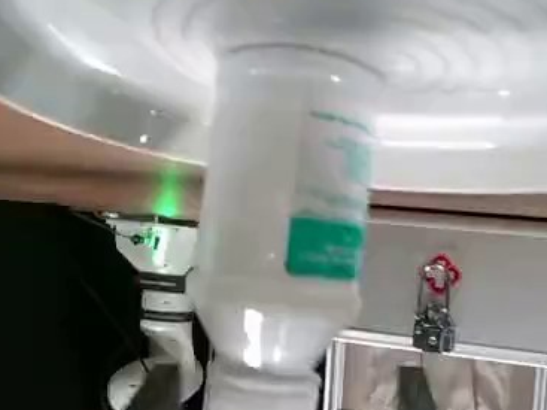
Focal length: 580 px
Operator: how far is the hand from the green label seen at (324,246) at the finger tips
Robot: I estimate 0.043 m.
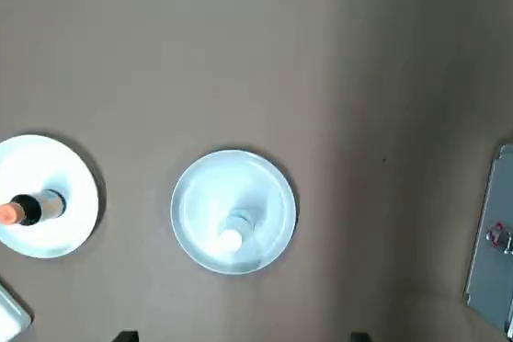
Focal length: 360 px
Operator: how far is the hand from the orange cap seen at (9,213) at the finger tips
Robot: I estimate 0.436 m.
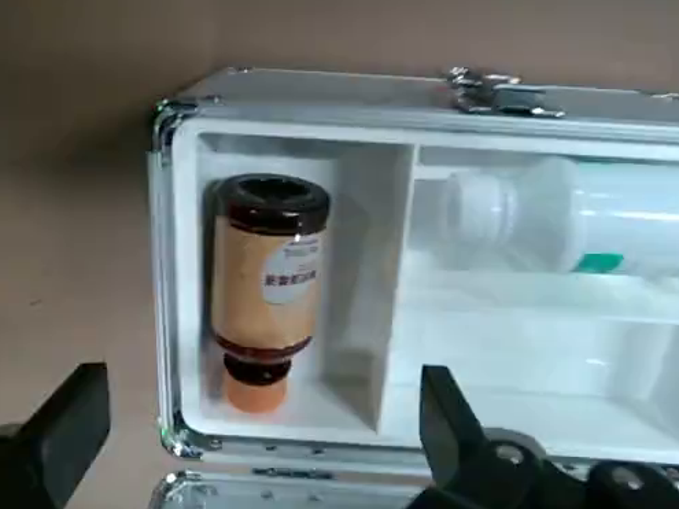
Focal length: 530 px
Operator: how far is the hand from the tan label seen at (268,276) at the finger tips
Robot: I estimate 0.047 m.
